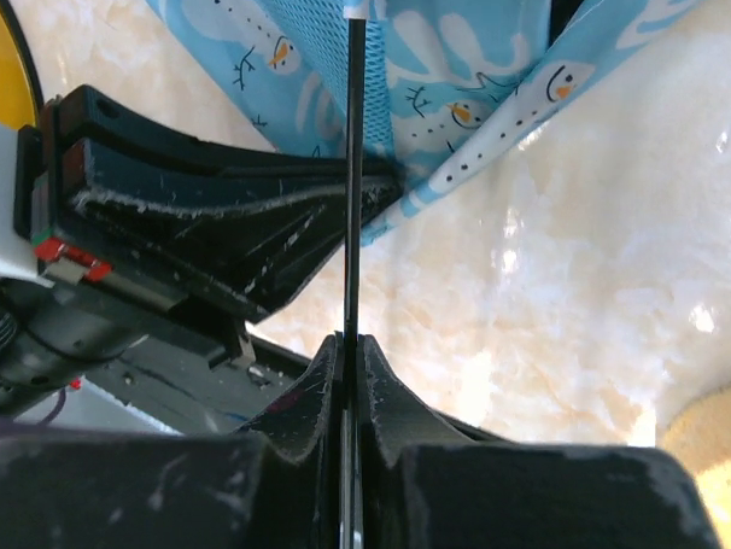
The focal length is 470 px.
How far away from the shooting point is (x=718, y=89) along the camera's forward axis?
0.146 metres

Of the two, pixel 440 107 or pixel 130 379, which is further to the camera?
pixel 130 379

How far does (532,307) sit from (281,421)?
0.154 metres

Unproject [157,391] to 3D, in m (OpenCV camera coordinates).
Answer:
(-0.171, 0.096, 0.386)

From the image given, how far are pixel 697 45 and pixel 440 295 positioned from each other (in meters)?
0.132

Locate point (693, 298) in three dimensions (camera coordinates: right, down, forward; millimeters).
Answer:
(122, 9, 174)

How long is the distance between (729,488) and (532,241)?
0.108 metres

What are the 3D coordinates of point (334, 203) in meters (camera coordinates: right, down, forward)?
(-0.012, -0.028, 0.189)

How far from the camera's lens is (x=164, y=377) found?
373 millimetres

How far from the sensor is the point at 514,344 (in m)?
0.218

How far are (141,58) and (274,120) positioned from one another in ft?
0.340

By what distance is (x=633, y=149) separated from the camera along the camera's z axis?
0.537 feet

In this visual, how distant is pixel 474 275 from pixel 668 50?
107mm

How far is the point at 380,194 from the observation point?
19.8 cm

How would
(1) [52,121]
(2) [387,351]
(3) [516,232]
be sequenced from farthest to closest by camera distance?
1. (2) [387,351]
2. (3) [516,232]
3. (1) [52,121]

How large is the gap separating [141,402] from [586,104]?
0.401 meters

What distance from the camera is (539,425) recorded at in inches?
9.08

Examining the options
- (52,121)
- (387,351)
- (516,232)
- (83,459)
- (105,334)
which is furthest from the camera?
(387,351)

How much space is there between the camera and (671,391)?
0.632 ft

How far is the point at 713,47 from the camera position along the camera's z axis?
0.469 feet

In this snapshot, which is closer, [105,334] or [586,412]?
[105,334]

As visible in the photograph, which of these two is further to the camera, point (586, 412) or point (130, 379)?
point (130, 379)

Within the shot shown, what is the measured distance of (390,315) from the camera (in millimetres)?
246
